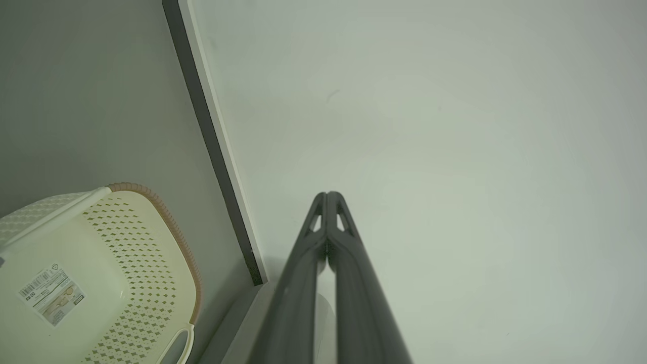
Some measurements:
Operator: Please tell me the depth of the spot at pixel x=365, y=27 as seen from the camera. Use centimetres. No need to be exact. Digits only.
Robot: 36
